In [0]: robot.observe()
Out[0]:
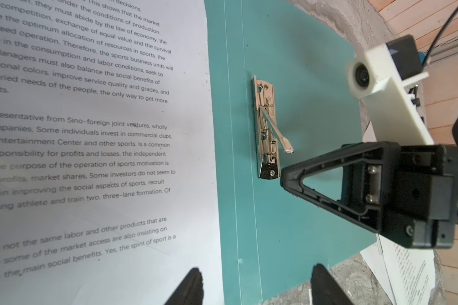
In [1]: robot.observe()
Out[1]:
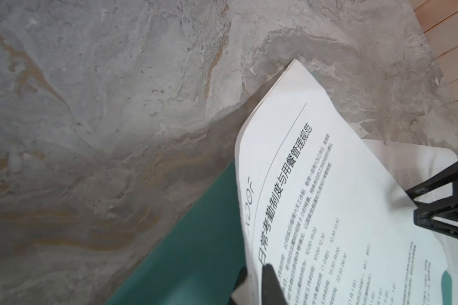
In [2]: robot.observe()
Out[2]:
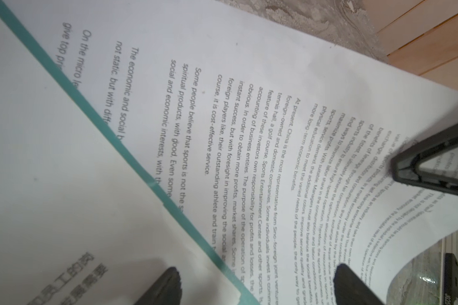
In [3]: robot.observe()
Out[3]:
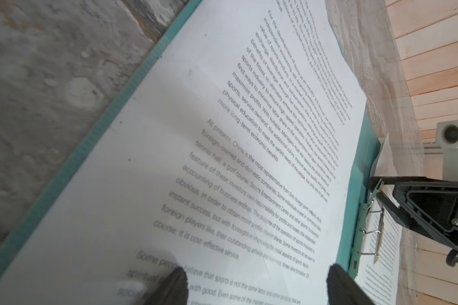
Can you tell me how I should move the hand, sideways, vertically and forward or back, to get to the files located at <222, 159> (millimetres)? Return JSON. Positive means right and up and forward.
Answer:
{"right_mm": -17, "up_mm": 35, "forward_mm": 40}
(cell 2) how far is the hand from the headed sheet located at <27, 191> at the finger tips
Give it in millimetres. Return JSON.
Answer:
{"value_mm": 92}
